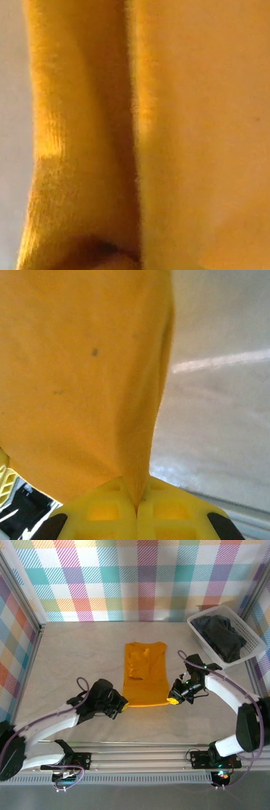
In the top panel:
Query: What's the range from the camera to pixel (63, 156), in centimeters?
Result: About 9.1 cm
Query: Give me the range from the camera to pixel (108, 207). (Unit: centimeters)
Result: About 9.3 cm
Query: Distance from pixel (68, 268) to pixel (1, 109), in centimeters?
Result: About 10.2 cm
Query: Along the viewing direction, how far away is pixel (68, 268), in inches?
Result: About 3.4 in
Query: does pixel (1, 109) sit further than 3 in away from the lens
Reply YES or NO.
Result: YES
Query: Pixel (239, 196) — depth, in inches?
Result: About 7.8 in
